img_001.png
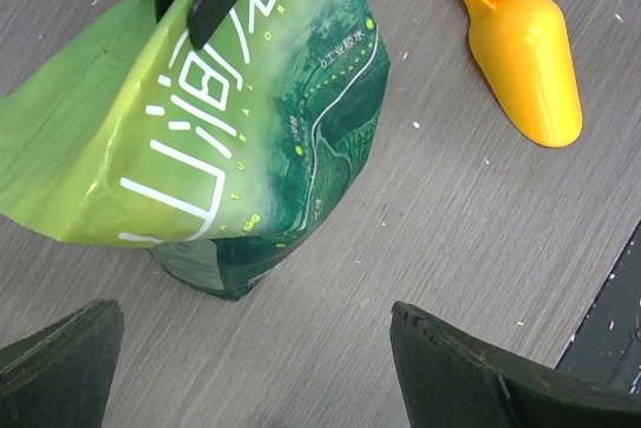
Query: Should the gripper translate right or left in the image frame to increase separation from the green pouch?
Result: right
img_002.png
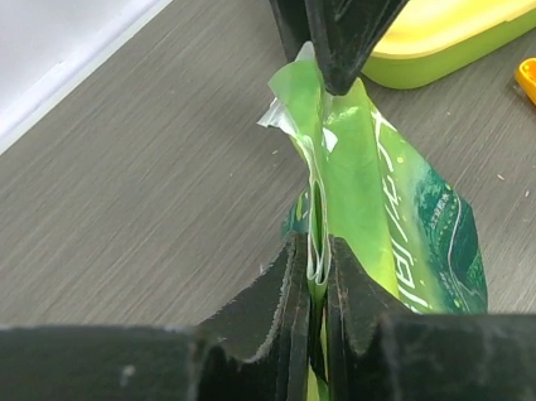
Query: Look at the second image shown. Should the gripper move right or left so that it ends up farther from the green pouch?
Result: left
